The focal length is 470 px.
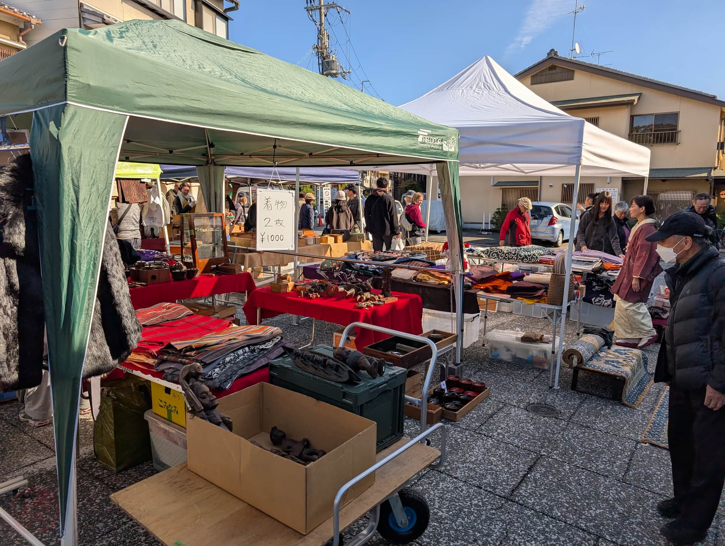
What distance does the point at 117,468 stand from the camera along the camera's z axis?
10.1ft

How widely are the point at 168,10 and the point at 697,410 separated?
2053 centimetres

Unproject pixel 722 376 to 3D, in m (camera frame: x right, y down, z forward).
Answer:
(1.76, 0.51, 2.30)

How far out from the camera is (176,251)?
7.48m

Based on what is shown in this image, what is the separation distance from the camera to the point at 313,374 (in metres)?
2.39

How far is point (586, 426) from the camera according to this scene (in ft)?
12.8

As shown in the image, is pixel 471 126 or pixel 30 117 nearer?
pixel 30 117

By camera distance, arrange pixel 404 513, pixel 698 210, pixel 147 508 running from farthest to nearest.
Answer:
pixel 698 210, pixel 404 513, pixel 147 508

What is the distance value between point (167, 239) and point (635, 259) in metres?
7.89

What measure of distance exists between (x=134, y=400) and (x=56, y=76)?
201cm

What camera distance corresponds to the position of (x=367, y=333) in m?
4.18

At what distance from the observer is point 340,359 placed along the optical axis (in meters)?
2.50

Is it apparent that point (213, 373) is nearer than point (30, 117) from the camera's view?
Yes

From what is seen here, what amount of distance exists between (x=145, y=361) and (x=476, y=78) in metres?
5.84

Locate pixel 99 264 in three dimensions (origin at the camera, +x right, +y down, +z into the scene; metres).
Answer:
(-1.15, -0.04, 2.06)

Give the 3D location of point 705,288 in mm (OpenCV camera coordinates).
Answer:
(1785, 82, 2451)

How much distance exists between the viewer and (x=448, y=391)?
14.1ft

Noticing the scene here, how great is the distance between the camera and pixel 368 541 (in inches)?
98.7

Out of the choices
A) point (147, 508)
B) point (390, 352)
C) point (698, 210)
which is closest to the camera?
point (147, 508)

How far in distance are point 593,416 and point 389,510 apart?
248 cm

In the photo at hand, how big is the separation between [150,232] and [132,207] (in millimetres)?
1895

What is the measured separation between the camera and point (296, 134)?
3.01 meters

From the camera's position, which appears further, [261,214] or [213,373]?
[261,214]
